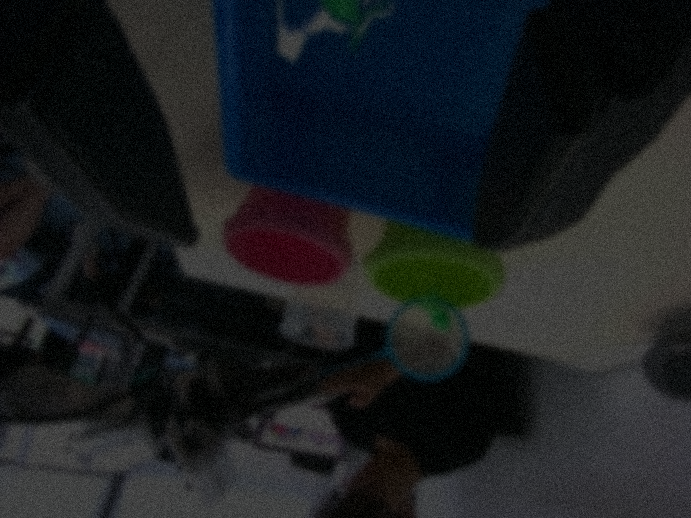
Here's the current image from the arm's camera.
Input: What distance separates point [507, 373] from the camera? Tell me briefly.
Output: Approximately 1048 mm.
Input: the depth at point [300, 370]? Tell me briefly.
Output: Estimated at 394 mm.
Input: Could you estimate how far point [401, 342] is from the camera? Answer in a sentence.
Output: The camera is 374 mm from point [401, 342].
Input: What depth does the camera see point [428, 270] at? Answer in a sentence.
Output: Its depth is about 411 mm.
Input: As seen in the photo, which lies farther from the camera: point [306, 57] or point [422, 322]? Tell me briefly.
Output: Probably point [422, 322].
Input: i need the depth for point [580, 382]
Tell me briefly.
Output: About 823 mm.
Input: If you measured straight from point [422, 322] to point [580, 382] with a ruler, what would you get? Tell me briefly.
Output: approx 614 mm
